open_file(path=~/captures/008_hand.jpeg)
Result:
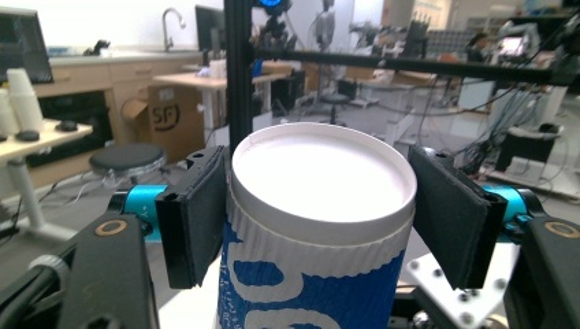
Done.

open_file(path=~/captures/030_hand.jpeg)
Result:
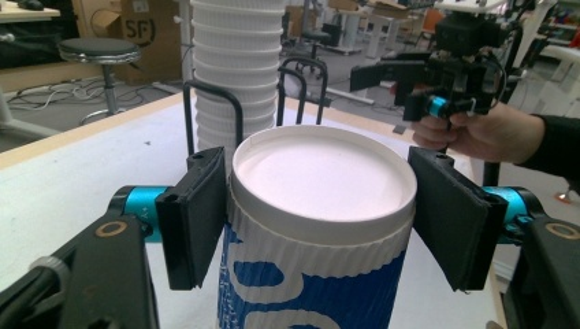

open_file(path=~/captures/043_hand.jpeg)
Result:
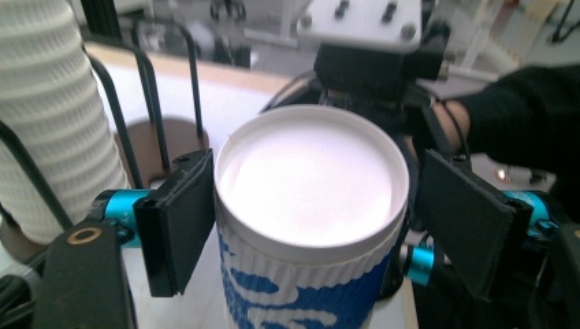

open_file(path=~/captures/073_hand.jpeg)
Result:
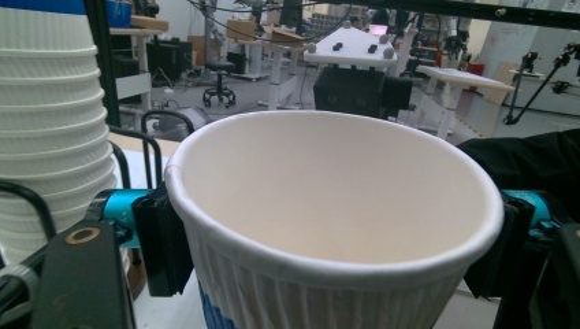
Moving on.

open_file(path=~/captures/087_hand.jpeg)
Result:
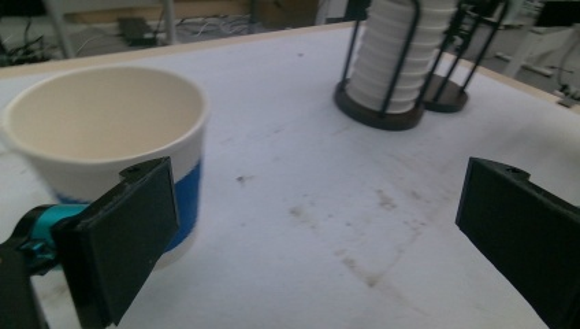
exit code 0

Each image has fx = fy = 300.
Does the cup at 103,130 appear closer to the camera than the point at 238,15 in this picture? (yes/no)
yes
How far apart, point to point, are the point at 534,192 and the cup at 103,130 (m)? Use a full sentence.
Between the point at 534,192 and the cup at 103,130, the distance is 0.19 m.
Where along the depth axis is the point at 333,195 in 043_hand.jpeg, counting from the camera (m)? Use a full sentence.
From where the picture was taken, the point at 333,195 in 043_hand.jpeg is about 0.08 m away.
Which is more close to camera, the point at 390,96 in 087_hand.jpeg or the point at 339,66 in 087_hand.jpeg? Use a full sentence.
The point at 390,96 in 087_hand.jpeg and the point at 339,66 in 087_hand.jpeg differ in depth, and the closer of them is the point at 390,96 in 087_hand.jpeg.
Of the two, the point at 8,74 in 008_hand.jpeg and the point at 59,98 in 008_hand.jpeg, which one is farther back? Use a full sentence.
Checking the point at 8,74 in 008_hand.jpeg against the point at 59,98 in 008_hand.jpeg, the farther from the camera turns out to be the point at 59,98 in 008_hand.jpeg.
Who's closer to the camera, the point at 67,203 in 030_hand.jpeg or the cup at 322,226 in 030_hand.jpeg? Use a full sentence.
The point at 67,203 in 030_hand.jpeg and the cup at 322,226 in 030_hand.jpeg differ in depth, and the closer of them is the cup at 322,226 in 030_hand.jpeg.
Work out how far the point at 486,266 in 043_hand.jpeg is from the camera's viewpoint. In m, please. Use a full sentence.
The picture puts the point at 486,266 in 043_hand.jpeg at a depth of 0.07 m.
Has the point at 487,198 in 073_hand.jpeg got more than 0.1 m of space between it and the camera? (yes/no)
no
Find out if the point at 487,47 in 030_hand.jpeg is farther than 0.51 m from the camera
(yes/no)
no
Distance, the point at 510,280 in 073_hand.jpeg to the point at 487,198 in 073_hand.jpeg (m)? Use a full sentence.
From the point at 510,280 in 073_hand.jpeg to the point at 487,198 in 073_hand.jpeg it is 0.02 m.
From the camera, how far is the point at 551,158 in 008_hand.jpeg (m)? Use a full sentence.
The point at 551,158 in 008_hand.jpeg is at a depth of 2.63 m.
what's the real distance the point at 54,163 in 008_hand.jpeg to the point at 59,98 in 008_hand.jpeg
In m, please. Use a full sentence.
The direct distance between the point at 54,163 in 008_hand.jpeg and the point at 59,98 in 008_hand.jpeg works out to 0.48 m.
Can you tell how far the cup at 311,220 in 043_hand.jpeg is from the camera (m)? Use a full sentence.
The cup at 311,220 in 043_hand.jpeg appears at a camera distance of 0.08 m.
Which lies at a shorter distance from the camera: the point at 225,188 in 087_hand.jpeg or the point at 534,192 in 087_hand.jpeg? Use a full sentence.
Of the two, the point at 225,188 in 087_hand.jpeg and the point at 534,192 in 087_hand.jpeg, the one nearest the camera is the point at 534,192 in 087_hand.jpeg.
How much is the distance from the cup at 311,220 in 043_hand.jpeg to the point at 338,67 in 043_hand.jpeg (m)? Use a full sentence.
Taking depth into account, the cup at 311,220 in 043_hand.jpeg and the point at 338,67 in 043_hand.jpeg are 0.09 m apart.
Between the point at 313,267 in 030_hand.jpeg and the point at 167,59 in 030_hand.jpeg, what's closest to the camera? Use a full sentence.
In the comparison between the point at 313,267 in 030_hand.jpeg and the point at 167,59 in 030_hand.jpeg, the closer to the camera is the point at 313,267 in 030_hand.jpeg.
